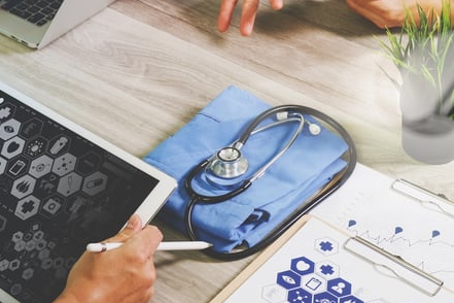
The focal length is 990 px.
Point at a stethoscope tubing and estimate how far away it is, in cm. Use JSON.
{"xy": [248, 182], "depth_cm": 108.8}
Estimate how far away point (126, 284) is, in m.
1.003
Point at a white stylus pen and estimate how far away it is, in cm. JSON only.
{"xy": [159, 248], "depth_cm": 103.1}
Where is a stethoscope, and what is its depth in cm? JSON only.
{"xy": [238, 167], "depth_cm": 110.3}
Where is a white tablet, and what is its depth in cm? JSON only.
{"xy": [20, 195], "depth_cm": 110.1}
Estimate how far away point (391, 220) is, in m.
1.082
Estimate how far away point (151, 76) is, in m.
1.268
